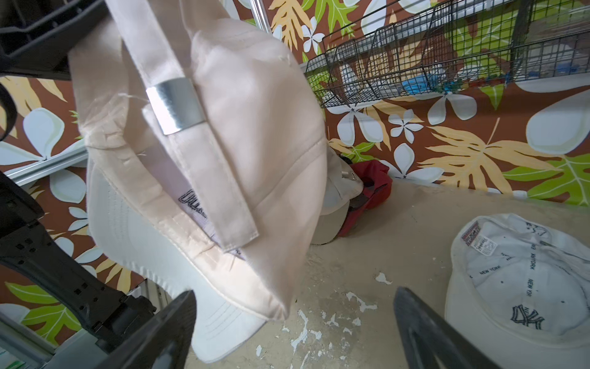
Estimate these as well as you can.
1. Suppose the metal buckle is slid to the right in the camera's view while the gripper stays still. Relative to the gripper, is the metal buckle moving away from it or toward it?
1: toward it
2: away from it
1
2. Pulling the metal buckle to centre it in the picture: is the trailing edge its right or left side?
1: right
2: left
2
